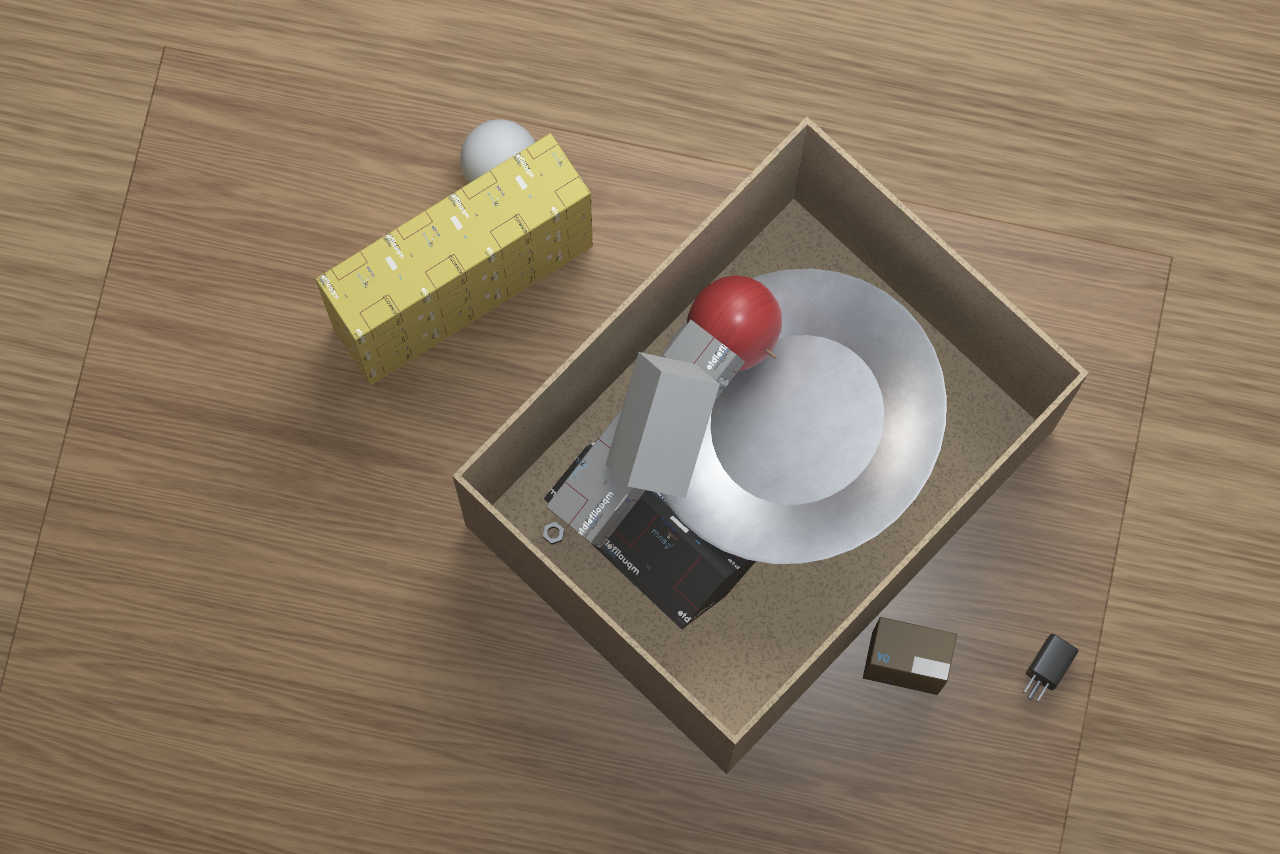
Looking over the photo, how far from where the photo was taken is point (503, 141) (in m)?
2.804

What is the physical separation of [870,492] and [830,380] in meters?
0.104

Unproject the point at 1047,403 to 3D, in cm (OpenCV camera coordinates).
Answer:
(33.4, -1.9, 275.2)

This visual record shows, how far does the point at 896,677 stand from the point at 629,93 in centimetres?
120.0

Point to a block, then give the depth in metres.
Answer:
[662, 425], 2.584 metres

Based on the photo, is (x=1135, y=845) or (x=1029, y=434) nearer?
(x=1029, y=434)

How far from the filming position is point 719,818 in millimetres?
2755

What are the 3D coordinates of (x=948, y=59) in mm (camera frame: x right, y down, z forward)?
(346, -412, 3769)

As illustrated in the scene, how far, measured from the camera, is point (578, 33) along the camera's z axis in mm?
3773

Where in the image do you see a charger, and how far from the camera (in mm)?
[1050, 664], 2748 mm

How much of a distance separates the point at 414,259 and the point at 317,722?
1.306 feet

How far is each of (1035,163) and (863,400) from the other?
1.103 metres

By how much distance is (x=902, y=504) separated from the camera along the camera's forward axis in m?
2.661

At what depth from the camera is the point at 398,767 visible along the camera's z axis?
9.064 ft

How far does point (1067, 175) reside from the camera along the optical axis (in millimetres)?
3742

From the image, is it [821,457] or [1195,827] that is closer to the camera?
[821,457]

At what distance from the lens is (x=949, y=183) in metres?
3.740

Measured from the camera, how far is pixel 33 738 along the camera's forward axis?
2766 millimetres

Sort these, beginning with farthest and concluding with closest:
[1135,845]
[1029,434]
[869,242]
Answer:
1. [1135,845]
2. [869,242]
3. [1029,434]
